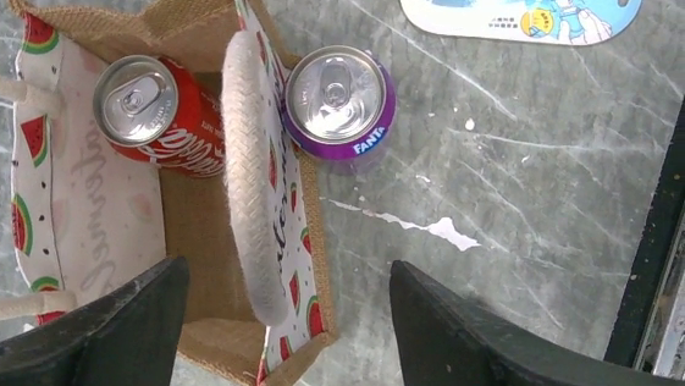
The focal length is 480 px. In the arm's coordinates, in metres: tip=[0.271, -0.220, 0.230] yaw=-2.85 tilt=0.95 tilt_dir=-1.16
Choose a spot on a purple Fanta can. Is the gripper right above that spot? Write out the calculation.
Purple Fanta can: at (341, 100)
Going straight down, the gripper lands at: (297, 271)
Error right in the picture ≈ 0.006 m
Error up in the picture ≈ 0.086 m
Picture right, in the arm's axes = (cos(yaw), sin(yaw)) = (cos(-2.85), sin(-2.85)) = (-0.958, -0.287)
Picture up, in the arm's axes = (-sin(yaw), cos(yaw)) = (0.287, -0.958)
Move = error right × picture right + error up × picture up = 0.006 × (-0.958, -0.287) + 0.086 × (0.287, -0.958) = (0.019, -0.084) m
Target = tip + move = (0.271, -0.220) + (0.019, -0.084) = (0.290, -0.304) m
Length of the move = √(0.019² + (-0.084)²) = 0.086 m
Lined up (within 0.02 m)? 0.086 ≥ 0.02, so no
